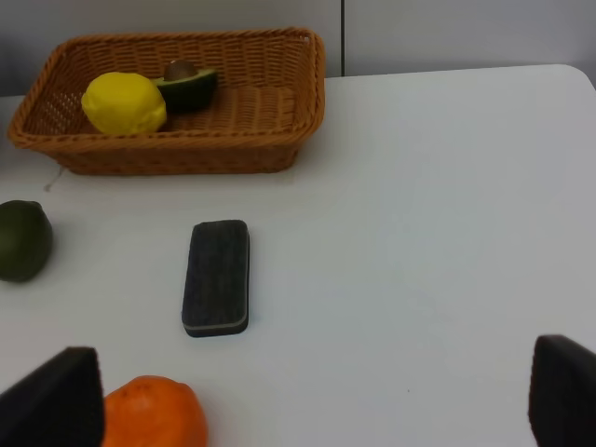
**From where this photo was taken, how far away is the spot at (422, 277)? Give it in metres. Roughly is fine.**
0.46

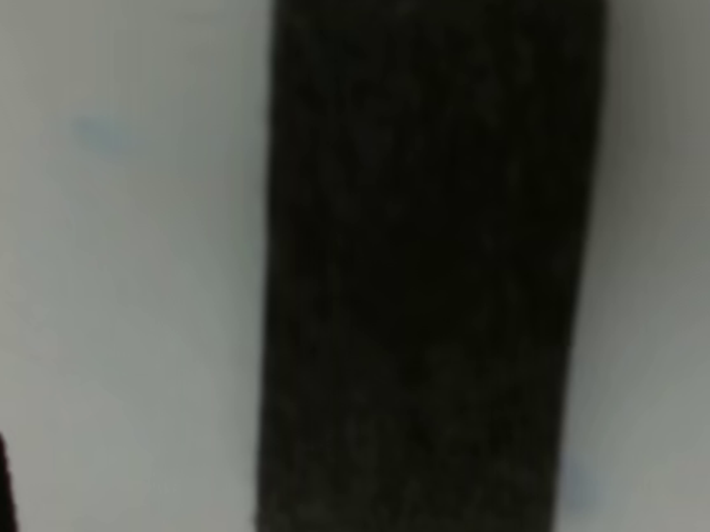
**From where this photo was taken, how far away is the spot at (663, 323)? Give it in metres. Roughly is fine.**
0.19

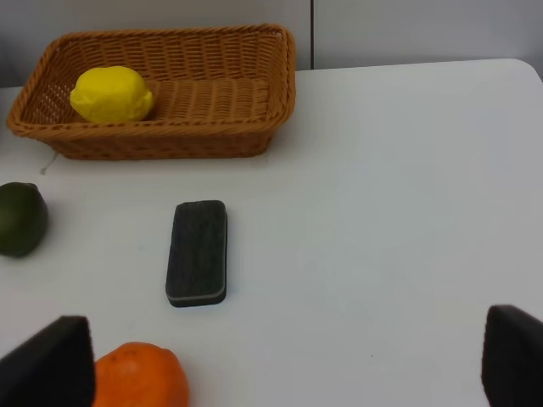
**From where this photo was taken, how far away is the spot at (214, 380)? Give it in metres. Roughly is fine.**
0.39

